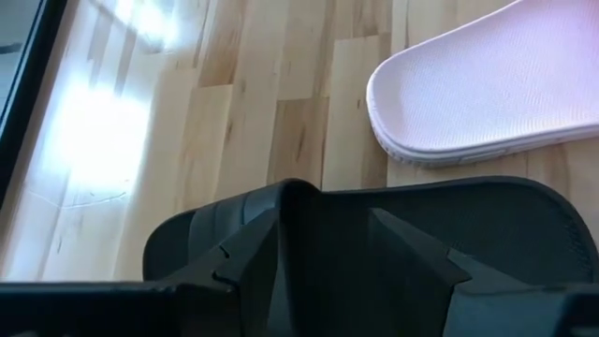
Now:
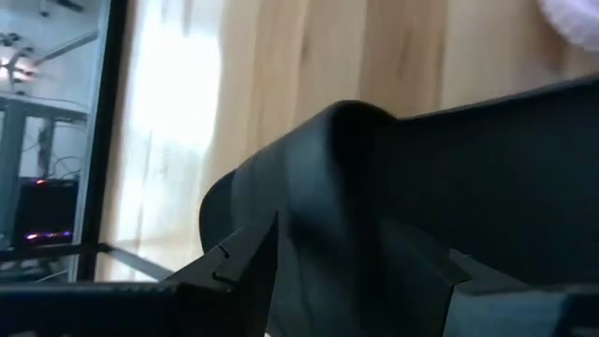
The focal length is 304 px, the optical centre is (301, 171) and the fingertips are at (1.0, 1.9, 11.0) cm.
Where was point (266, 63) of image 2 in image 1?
[195, 134]
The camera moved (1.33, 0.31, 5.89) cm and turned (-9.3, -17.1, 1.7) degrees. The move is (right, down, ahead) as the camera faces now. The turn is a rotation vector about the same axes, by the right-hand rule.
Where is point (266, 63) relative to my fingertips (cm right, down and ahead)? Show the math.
Same point in image 1: (195, 134)
Lens distortion: small
With the camera's turn undone = (195, 134) rotated by (9.3, 17.1, -1.7) degrees = (286, 88)
Parallax in y = 88 - 63 = 25 px
Pixels from centre = 88 - 171 = -83 px
Depth = (focal length * move down - pixels from centre * move ahead) / parallax = (304 * 0.31 - (-83) * 5.89) / 25 = (94.24 - (-488.87)) / 25 = 583.11 / 25 = 23.3 cm
Right of the camera = (x - centre x) * depth / focal length = (266 - 301) * 23.3 / 304 = -2.7 cm
Down from the camera = (y - centre y) * depth / focal length = (63 - 171) * 23.3 / 304 = -8.3 cm
From the fingertips = (right, down, depth) - fingertips = (-2.7, -8.3, 23.3) - (1.0, 1.9, 11.0) = (-3.7, -10.2, 12.3) cm
Between the fingers? no
